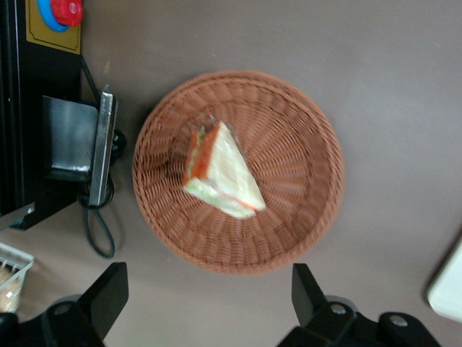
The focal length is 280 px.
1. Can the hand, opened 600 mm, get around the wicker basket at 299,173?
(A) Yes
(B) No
A
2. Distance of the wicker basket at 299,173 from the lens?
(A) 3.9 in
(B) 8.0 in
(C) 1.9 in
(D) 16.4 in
D
